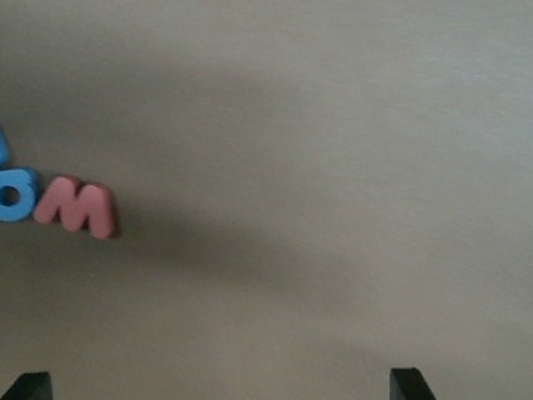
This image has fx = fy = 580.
Lining up the fingers on the red letter @ (82, 208) means moving them 7.0 cm to the left and 3.0 cm up.
Measured from the camera, the red letter @ (82, 208) is 26.3 cm away.
